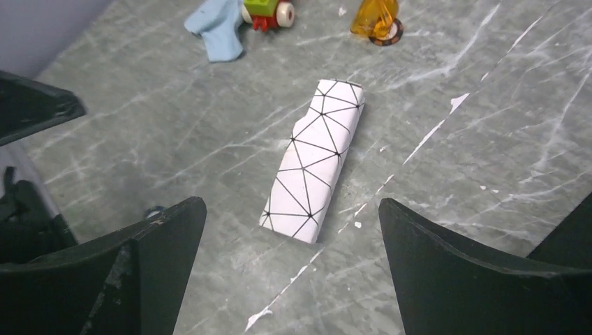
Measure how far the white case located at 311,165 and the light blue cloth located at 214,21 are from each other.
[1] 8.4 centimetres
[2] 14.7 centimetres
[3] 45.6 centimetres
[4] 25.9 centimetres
4
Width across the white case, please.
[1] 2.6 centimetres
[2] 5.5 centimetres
2
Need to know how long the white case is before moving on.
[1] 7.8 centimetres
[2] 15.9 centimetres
2
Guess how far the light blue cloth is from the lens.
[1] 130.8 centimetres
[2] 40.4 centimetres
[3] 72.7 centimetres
2
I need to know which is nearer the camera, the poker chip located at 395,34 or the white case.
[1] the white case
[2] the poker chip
1
